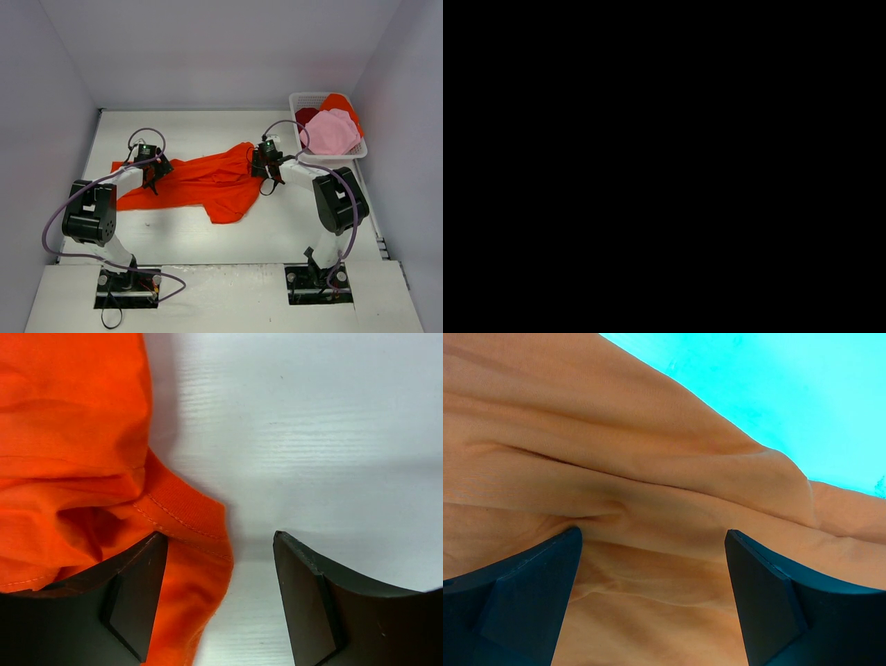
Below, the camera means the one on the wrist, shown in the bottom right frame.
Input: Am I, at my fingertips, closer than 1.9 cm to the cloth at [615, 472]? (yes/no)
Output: no
